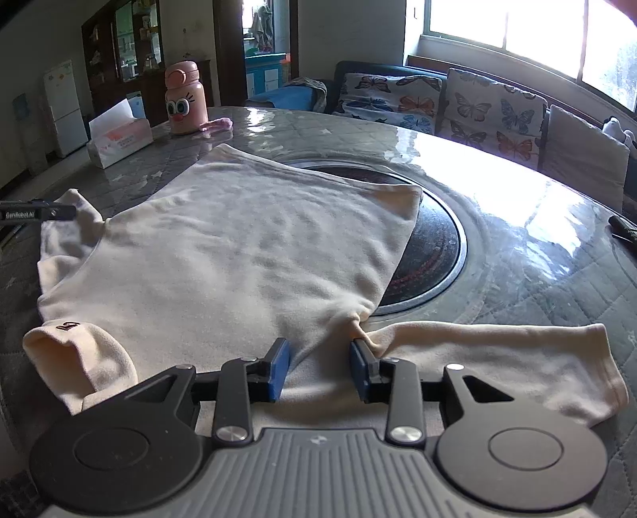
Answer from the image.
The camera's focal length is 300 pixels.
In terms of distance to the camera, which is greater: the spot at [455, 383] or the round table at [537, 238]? The round table at [537, 238] is further.
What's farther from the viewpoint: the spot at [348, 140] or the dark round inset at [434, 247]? The spot at [348, 140] is further.
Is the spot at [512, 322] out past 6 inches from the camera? yes
